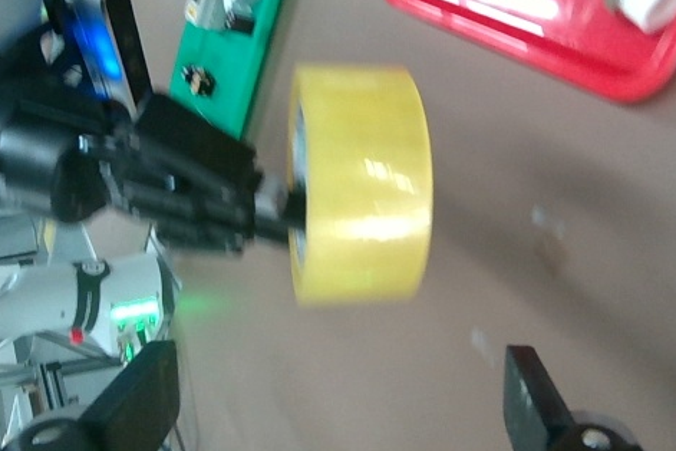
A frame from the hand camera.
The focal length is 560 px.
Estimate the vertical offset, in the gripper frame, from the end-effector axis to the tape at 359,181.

34 mm up

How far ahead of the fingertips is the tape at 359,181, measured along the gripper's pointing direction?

113 mm

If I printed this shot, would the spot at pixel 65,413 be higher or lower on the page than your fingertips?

lower

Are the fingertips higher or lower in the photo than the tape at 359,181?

lower

